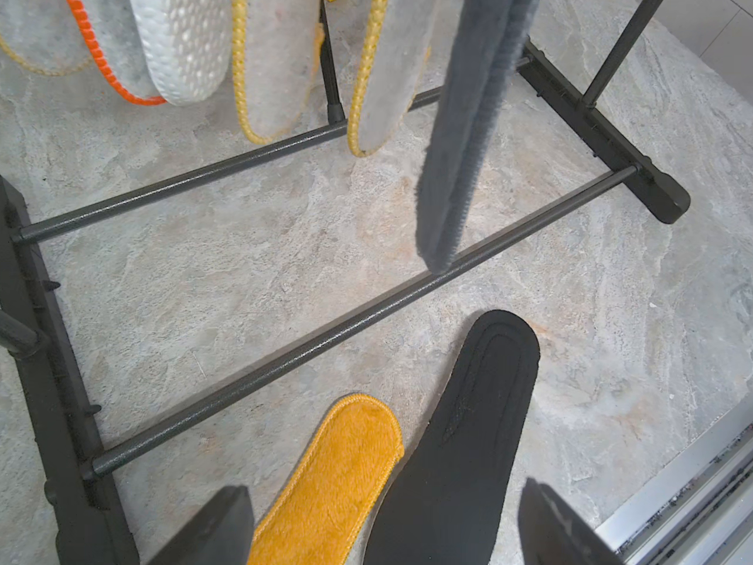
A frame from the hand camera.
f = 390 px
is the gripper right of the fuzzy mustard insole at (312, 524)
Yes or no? Yes
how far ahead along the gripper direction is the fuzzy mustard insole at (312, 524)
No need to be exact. 4 in
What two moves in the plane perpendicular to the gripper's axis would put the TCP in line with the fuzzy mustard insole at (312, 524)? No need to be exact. Left by 2 in, down by 6 in
